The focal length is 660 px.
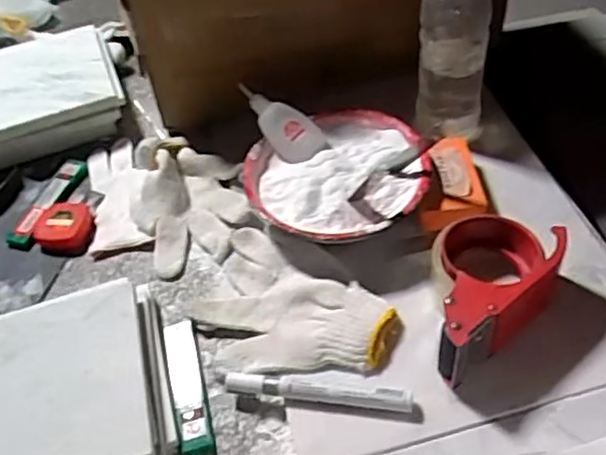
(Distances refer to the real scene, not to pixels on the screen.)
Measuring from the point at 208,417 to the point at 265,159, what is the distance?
9.94 inches

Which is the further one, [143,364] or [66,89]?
[66,89]

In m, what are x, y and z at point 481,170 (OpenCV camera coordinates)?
(0.178, -0.057, 0.645)

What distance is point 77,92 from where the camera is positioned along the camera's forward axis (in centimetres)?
73.3

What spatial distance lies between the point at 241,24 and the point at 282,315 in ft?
0.953

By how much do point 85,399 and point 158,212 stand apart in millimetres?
207

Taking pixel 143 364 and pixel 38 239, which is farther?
pixel 38 239

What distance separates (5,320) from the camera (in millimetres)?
544

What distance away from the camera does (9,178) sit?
0.701m

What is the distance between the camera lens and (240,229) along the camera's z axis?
2.023 ft

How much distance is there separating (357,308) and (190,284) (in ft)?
0.537

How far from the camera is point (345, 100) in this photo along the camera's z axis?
79.7 cm

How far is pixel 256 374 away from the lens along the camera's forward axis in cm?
52.2

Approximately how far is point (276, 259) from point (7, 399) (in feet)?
0.779

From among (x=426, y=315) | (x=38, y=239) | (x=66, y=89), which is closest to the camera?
(x=426, y=315)

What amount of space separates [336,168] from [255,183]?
0.077 m

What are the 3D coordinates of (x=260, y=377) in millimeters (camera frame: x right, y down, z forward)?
(-33, 118, 518)

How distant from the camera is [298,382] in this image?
508mm

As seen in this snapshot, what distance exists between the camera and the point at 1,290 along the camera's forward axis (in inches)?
24.68

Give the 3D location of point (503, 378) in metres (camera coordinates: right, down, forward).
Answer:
(0.155, 0.117, 0.504)

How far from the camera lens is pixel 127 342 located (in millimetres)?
518

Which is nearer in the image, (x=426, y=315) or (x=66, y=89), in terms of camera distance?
(x=426, y=315)

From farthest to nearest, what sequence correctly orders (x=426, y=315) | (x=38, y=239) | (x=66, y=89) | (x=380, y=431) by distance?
(x=66, y=89) → (x=38, y=239) → (x=426, y=315) → (x=380, y=431)
